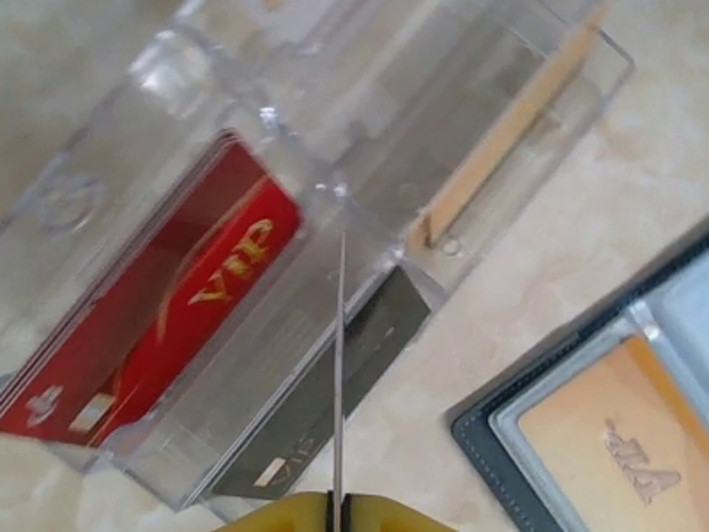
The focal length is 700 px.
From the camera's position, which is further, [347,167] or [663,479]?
[663,479]

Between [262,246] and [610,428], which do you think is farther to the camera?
[610,428]

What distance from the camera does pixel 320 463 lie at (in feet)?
0.808

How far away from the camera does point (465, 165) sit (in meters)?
0.201

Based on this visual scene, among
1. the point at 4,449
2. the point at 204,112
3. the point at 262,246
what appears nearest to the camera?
the point at 204,112

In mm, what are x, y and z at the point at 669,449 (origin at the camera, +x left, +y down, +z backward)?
(-110, 64, -243)

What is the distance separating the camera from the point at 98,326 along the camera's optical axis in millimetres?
156

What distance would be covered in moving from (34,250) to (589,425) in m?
0.187

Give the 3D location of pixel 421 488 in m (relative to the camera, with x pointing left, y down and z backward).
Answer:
(-0.024, 0.080, -0.248)

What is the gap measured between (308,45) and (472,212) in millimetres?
102

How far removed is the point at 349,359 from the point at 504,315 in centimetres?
7.1

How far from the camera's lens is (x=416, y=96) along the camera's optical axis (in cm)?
19.8

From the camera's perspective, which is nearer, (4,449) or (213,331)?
(213,331)

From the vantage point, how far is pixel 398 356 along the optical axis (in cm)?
25.1

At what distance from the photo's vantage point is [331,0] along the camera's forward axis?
0.175 meters

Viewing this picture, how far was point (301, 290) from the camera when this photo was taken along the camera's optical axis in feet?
0.658

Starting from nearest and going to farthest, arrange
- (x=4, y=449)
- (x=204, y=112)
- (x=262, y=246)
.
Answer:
1. (x=204, y=112)
2. (x=262, y=246)
3. (x=4, y=449)

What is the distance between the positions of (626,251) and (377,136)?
11.5 cm

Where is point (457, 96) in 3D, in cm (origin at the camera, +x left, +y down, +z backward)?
(-2.9, -4.8, -20.1)

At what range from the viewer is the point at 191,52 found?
155mm

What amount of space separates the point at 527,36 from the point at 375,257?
7.8 cm

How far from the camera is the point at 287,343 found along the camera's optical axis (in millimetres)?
197

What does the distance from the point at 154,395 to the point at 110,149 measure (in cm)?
6.9
